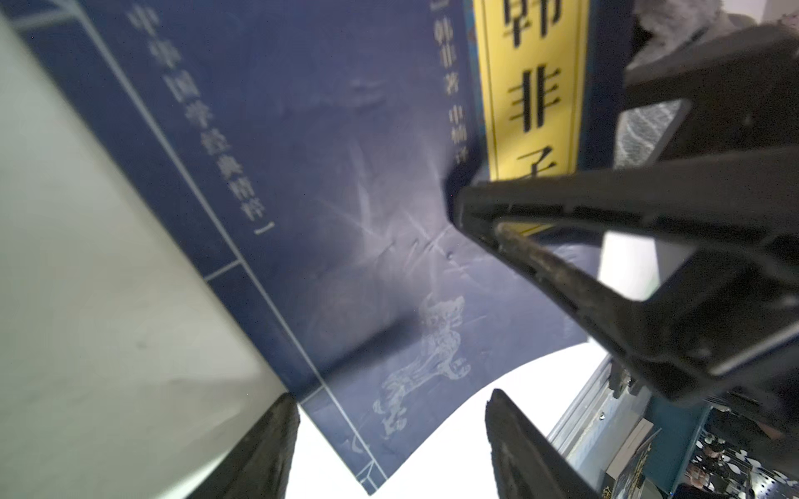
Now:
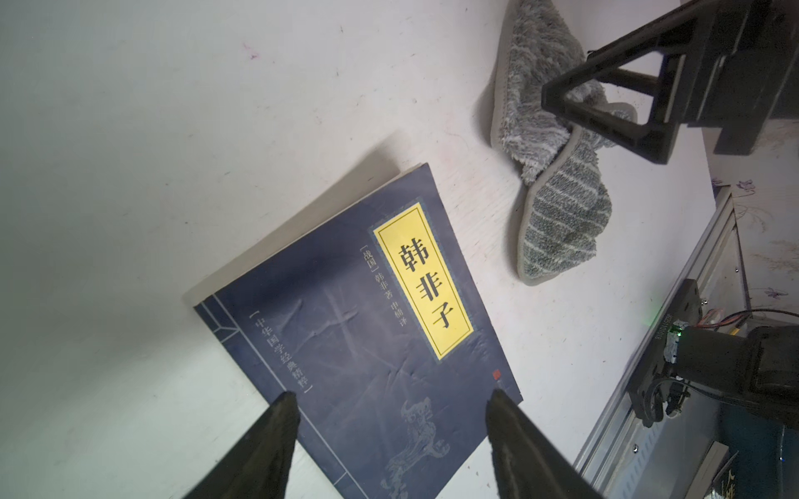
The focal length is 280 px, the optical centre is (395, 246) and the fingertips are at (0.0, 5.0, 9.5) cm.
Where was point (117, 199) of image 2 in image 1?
out of view
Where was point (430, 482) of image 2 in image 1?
[436, 408]
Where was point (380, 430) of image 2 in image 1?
[382, 327]
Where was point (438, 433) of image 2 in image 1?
[461, 348]
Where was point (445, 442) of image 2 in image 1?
[466, 362]
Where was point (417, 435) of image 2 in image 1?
[434, 346]
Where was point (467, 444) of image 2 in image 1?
[492, 370]
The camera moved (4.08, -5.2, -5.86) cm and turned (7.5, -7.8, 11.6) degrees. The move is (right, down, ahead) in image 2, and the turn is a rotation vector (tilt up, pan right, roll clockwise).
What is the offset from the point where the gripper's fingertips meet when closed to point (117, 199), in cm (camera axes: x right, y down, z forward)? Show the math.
Match in image 1: out of view, so can't triangulate
Estimated depth ≈ 11.5 cm
Right of the camera = (x − centre x) × depth ÷ focal length = (117 − 395) × 11.5 ÷ 280 = -11.4 cm
Down from the camera = (y − centre y) × depth ÷ focal length = (199 − 246) × 11.5 ÷ 280 = -1.9 cm
Offset = (right, down, depth) − fingertips = (-11.4, -1.9, 11.5) − (0.0, 5.0, 9.5) = (-11.4, -6.9, 2.0) cm
Between the fingers? no
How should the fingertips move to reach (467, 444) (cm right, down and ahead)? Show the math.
Match in image 1: (492, 370)
Lens distortion: small
Without the rotation = (492, 370) rotated by (-7.5, 7.8, -11.6) degrees = (576, 397)
Shift in x = 576 − 467 = 109 px
Pixels from centre = 576 − 395 = 181 px
Depth = (focal length × move right − pixels from centre × move ahead) ÷ shift = (280 × 4.08 − 181 × (-5.86)) ÷ 109 = (1142.4 − (-1060.66)) ÷ 109 = 2203.06 ÷ 109 = 20.2 cm
Right of the camera ≈ 5.2 cm
Down from the camera ≈ 13.4 cm
Offset = (right, down, depth) − fingertips = (5.2, 13.4, 20.2) − (0.0, 5.0, 9.5) = (5.2, 8.4, 10.7) cm
Between the fingers? no
